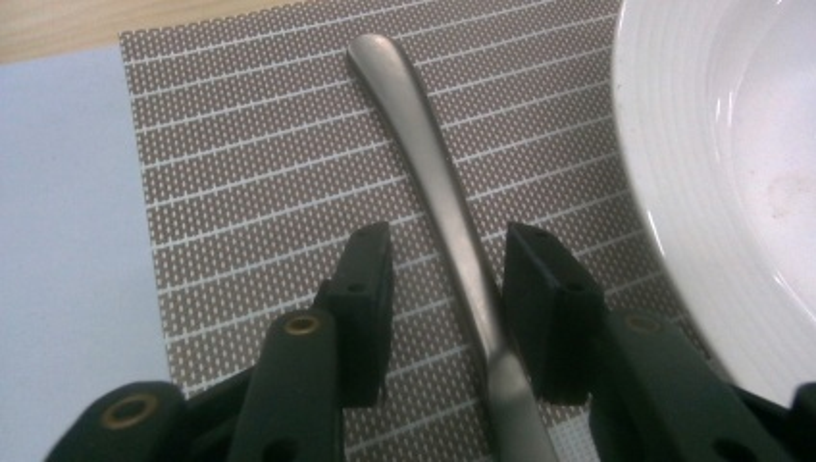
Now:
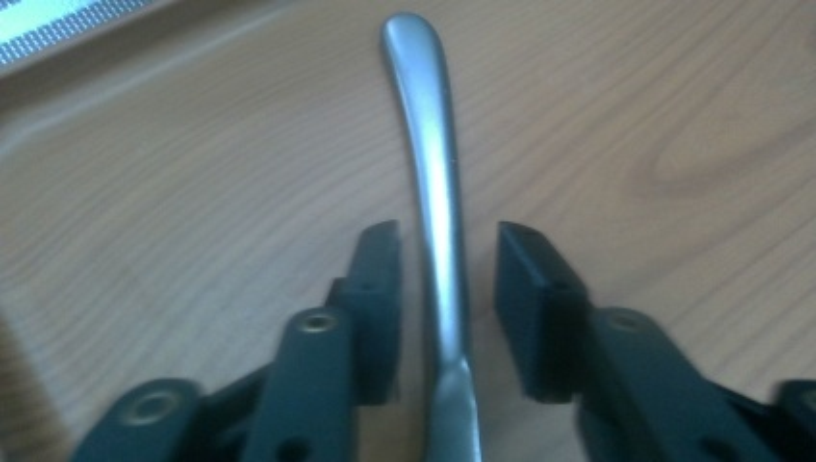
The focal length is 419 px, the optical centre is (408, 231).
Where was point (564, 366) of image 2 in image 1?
on the gripper
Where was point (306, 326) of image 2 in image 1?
on the gripper
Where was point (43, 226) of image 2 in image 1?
out of view
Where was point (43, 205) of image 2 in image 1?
out of view
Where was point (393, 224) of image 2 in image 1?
moved
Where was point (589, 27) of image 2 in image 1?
out of view
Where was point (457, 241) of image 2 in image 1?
moved
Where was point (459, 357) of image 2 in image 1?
moved
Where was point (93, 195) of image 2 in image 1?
out of view
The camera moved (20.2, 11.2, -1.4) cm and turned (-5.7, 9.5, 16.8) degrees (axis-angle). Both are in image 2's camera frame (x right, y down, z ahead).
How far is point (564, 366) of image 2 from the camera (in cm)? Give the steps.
Same point in image 1: it moves with the camera, so can't triangulate
Estimated depth ≈ 7.6 cm
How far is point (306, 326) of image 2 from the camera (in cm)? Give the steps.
Same point in image 1: it moves with the camera, so can't triangulate
Estimated depth ≈ 6.8 cm
